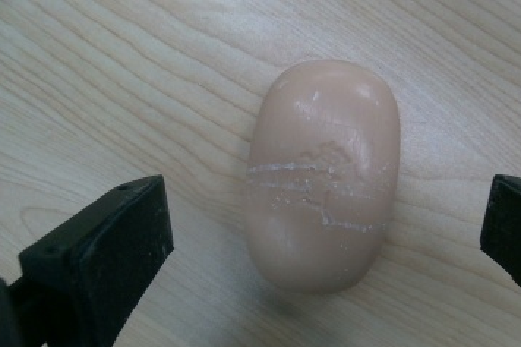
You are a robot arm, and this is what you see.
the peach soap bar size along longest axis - 0.091 m.
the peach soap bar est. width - 0.056 m.
